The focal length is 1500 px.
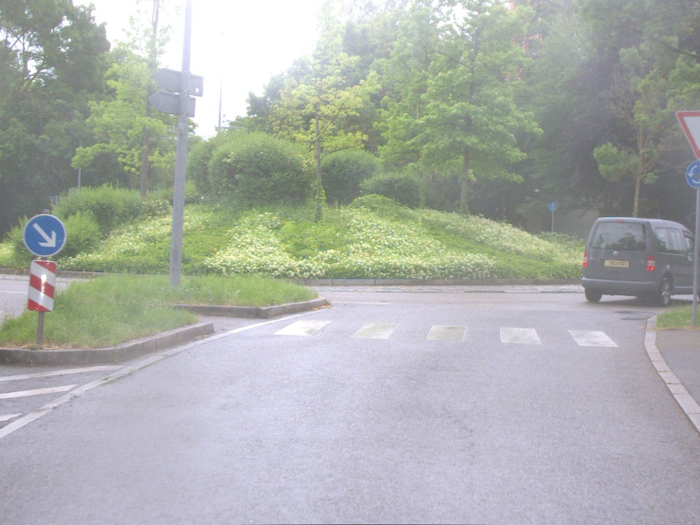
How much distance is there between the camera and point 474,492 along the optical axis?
29.6ft

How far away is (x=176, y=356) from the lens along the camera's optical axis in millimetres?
16895

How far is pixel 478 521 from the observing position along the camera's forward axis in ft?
26.8

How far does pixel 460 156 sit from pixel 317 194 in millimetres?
4479

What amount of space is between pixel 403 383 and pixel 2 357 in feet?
13.2

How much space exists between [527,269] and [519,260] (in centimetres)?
156

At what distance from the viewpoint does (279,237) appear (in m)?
37.6

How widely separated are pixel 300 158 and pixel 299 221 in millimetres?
1954

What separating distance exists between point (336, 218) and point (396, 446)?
28669 millimetres

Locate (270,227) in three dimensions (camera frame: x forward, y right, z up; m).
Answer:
(38.52, -2.05, 0.89)

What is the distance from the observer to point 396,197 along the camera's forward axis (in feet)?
143

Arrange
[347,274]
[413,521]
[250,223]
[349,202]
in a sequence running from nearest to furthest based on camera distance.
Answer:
[413,521]
[347,274]
[250,223]
[349,202]

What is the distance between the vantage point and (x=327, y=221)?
39.3m

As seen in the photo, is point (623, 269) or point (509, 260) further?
point (509, 260)

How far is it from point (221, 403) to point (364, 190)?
32.9 m

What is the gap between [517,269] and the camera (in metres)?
36.8

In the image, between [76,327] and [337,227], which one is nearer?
[76,327]

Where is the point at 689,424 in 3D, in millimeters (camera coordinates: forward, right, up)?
(12399, 2813, -1330)

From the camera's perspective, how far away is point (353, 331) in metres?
21.7

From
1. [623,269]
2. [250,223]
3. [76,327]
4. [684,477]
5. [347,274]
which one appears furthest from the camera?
[250,223]

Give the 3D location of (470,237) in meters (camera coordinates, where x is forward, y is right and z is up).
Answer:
(40.44, 3.25, 0.68)

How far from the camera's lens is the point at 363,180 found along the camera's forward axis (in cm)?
4528

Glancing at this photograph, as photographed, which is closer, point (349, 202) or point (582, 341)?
point (582, 341)
